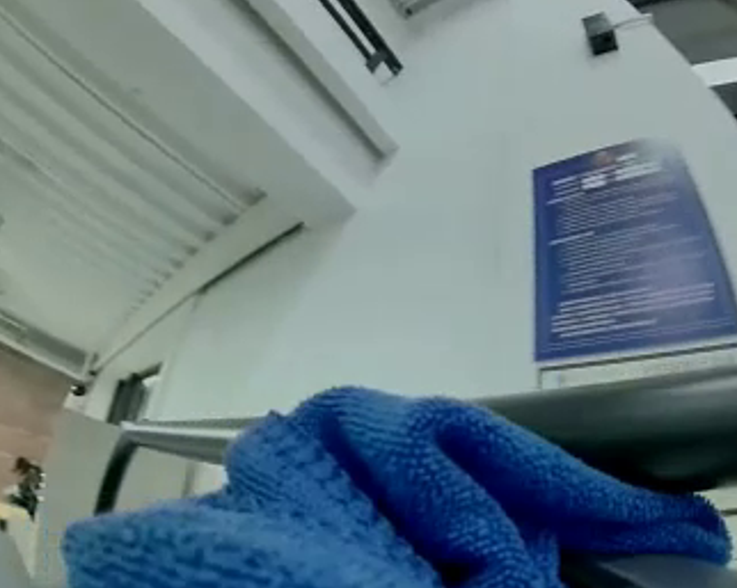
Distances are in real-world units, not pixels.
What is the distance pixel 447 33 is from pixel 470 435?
2.475 m

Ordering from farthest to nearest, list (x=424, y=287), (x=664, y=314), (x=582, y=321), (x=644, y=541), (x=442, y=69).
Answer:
(x=442, y=69) > (x=424, y=287) > (x=582, y=321) > (x=664, y=314) > (x=644, y=541)

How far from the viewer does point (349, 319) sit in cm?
87.7

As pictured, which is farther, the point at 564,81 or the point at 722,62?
the point at 722,62

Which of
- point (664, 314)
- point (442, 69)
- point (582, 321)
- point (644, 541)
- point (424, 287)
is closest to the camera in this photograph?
point (644, 541)

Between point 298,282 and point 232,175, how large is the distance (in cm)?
75.3

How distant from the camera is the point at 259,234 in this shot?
159.7cm

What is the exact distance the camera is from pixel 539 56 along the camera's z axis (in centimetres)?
100.6

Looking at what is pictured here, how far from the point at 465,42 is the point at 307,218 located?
122.5 cm

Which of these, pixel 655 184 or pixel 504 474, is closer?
pixel 504 474

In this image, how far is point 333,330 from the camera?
2.966 ft

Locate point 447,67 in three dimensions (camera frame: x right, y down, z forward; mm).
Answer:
(296, -1054, 1475)

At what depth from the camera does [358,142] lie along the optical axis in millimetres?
1283

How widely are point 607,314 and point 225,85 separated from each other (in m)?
1.088

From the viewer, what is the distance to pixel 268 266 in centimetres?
147.4

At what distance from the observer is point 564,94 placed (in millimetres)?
782

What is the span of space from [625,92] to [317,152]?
893 millimetres

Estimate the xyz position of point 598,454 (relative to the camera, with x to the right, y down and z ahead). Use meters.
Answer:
(0.053, 0.038, 0.064)

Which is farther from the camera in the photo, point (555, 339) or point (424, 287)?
point (424, 287)

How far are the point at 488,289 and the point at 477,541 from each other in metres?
0.587

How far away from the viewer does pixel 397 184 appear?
109.9 centimetres

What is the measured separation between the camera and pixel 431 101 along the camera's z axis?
1.330 metres

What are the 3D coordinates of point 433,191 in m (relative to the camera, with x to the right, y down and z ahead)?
(0.165, -0.281, 0.927)
